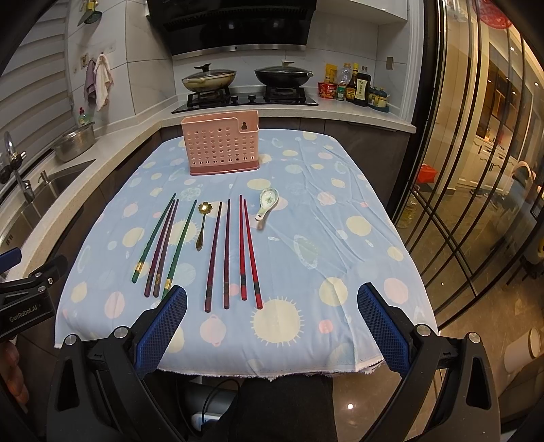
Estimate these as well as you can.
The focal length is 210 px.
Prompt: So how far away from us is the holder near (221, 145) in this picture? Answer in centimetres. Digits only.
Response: 47.2

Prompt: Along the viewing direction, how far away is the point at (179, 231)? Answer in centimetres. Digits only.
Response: 37.0

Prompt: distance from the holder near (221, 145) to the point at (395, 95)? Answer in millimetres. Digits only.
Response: 1165

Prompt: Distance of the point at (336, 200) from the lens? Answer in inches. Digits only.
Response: 17.5

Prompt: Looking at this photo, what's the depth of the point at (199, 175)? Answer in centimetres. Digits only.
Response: 51.2

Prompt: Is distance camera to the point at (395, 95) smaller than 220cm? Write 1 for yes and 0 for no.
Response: 1

